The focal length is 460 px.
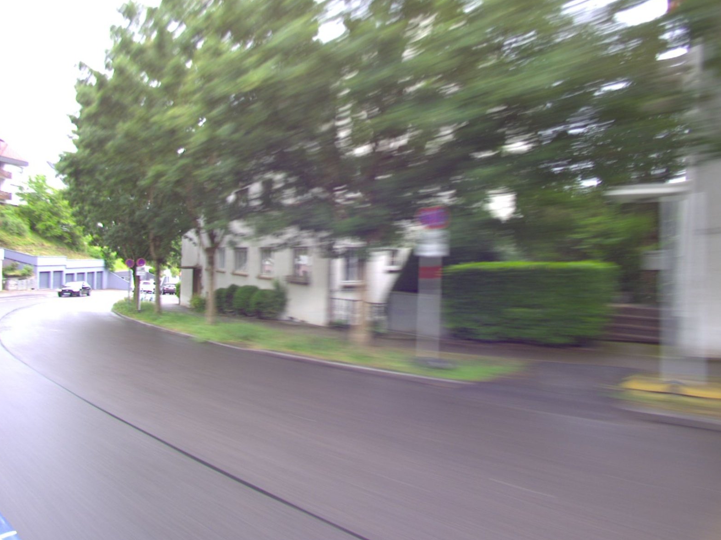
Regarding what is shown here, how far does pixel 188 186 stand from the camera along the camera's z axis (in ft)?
46.7

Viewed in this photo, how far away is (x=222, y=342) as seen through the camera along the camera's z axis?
1192cm

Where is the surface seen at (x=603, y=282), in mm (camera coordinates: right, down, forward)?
(4895, 250, 9596)

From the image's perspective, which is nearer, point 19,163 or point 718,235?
point 718,235

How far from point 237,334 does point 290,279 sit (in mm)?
5251

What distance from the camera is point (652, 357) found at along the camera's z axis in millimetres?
9081

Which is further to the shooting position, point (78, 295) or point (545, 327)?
point (78, 295)

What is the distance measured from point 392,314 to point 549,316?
177 inches

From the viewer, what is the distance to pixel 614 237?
503 inches

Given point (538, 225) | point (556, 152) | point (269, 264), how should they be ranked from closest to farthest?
point (556, 152) → point (538, 225) → point (269, 264)

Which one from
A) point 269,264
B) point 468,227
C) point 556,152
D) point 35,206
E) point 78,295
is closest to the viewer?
point 556,152

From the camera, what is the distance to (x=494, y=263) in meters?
11.7

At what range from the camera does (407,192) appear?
8.38 meters

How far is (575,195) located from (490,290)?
8.95 ft

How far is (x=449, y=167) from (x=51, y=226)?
6576cm

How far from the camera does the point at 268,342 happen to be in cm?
1145

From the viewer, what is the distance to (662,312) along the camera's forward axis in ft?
36.9

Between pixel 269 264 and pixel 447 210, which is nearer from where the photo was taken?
pixel 447 210

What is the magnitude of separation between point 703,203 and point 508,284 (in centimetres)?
380

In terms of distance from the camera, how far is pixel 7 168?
5782 cm

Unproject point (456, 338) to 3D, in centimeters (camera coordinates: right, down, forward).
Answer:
(246, 172, 1204)

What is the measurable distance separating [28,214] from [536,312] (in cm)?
6810

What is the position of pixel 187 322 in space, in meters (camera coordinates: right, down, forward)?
(-6.01, 1.77, 15.47)
